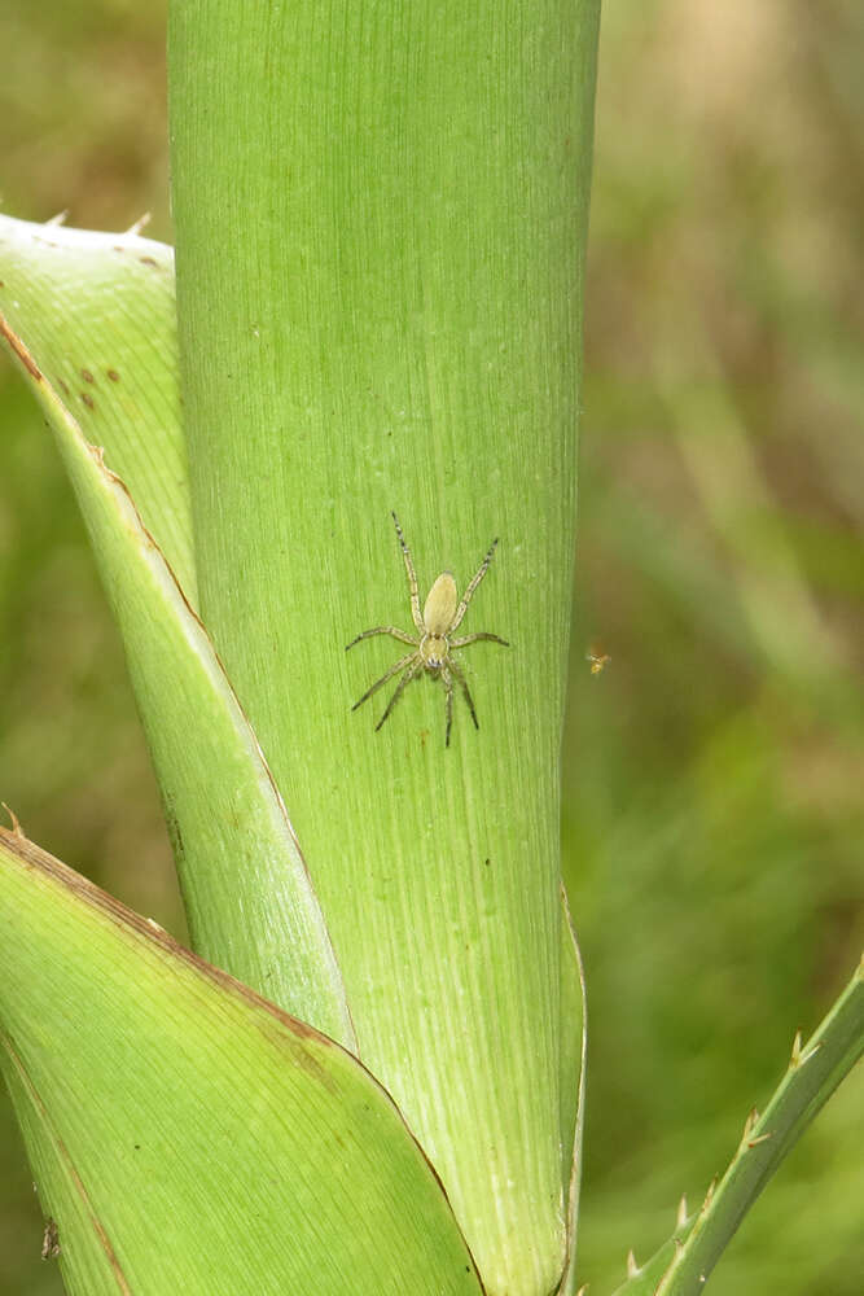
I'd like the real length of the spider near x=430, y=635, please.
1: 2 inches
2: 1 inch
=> 2
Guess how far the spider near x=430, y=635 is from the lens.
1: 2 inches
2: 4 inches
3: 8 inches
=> 3
